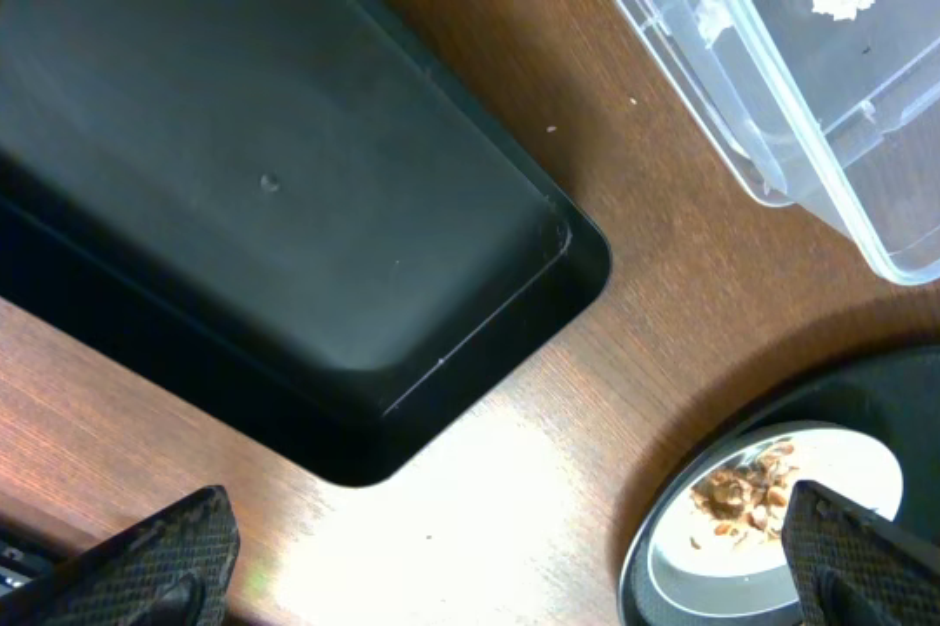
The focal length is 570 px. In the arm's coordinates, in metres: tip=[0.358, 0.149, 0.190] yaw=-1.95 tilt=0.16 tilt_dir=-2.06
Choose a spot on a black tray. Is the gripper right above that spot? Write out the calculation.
Black tray: pixel (256, 206)
Going straight down, the gripper lands at: (452, 199)
Error right in the image ~ -0.088 m
Error up in the image ~ 0.000 m
Image right, in the arm's axes = (cos(yaw), sin(yaw)) = (cos(-1.95), sin(-1.95)) = (-0.370, -0.929)
Image up, in the arm's axes = (-sin(yaw), cos(yaw)) = (0.929, -0.370)
Move = error right * image right + error up * image up = -0.088 * (-0.370, -0.929) + 0.000 * (0.929, -0.370) = (0.033, 0.082) m
Target = tip + move = (0.358, 0.149) + (0.033, 0.082) = (0.391, 0.231) m
Length of the move = sqrt(0.033**2 + 0.082**2) = 0.088 m
Lined up (within 0.02 m)? 0.088 >= 0.02, so no
